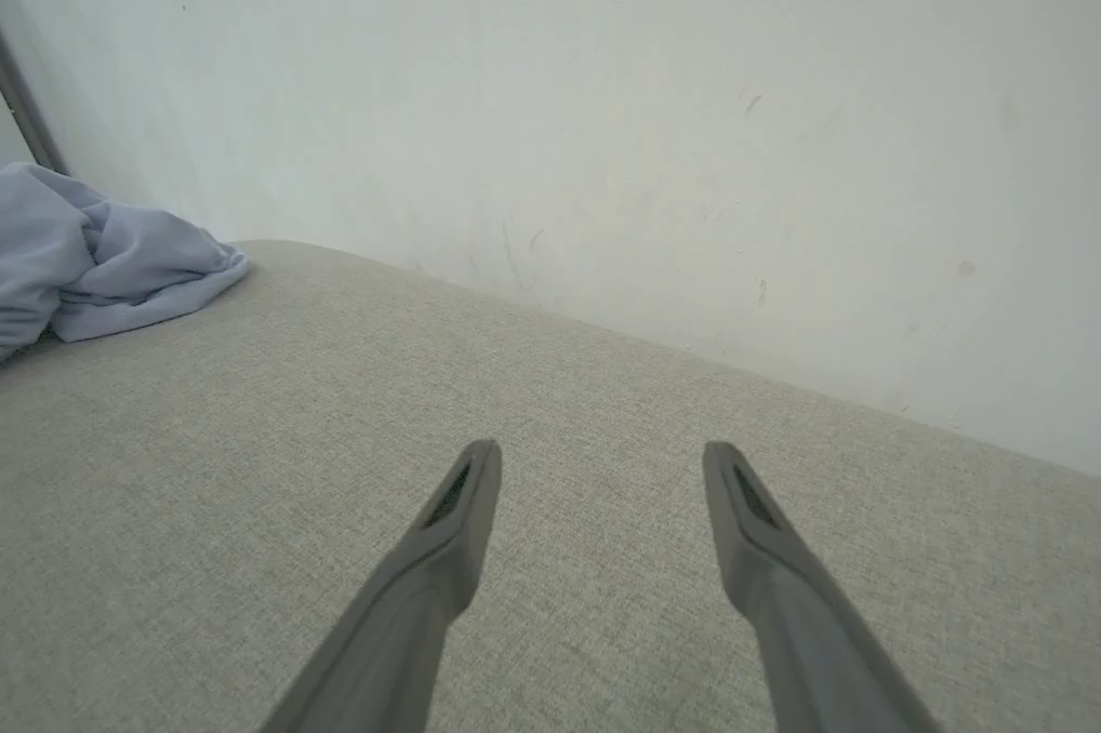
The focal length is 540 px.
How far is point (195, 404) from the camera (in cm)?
24.6
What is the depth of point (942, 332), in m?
0.349
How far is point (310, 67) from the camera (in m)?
0.578
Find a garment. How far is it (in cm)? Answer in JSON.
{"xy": [24, 260], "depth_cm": 28.4}
